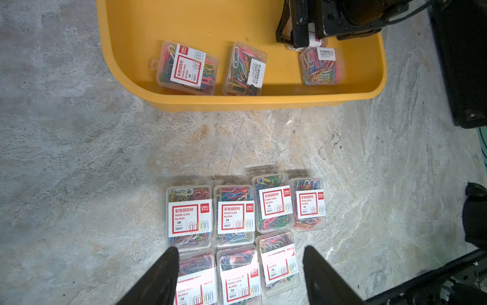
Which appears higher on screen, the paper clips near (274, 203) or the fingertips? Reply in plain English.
The paper clips near (274, 203) is higher in the 2D image.

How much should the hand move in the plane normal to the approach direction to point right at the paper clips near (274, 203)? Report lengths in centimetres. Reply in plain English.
Aligning the claw with the paper clips near (274, 203) in the gripper frame takes 4.5 centimetres right and 6.6 centimetres down.

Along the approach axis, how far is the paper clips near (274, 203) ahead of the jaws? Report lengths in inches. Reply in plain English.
The approach depth from the fingertips to the paper clips near (274, 203) is about 4.4 inches.

